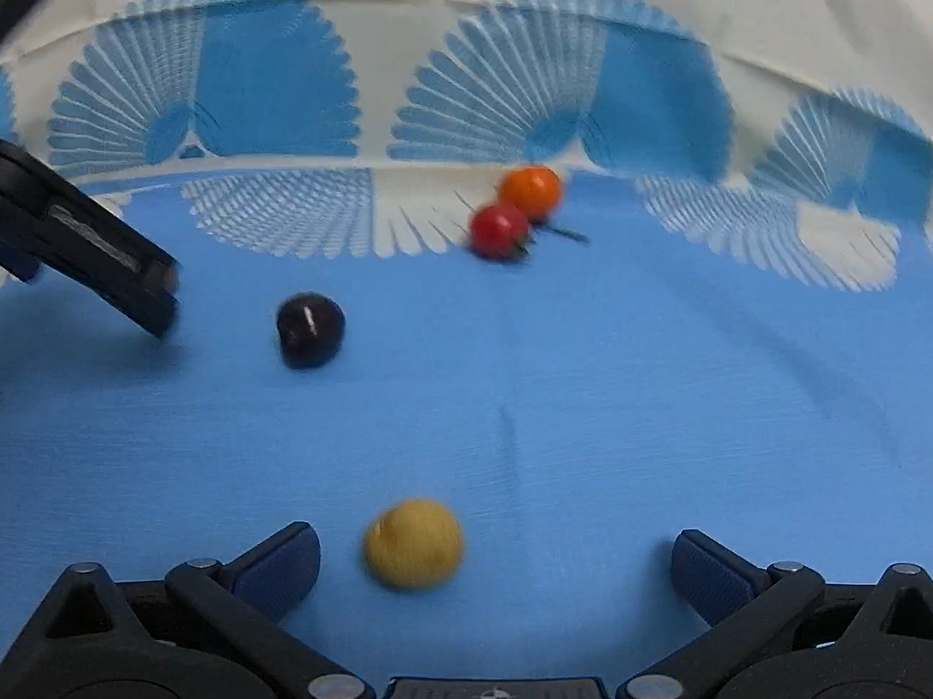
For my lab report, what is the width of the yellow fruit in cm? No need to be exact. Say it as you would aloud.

three centimetres

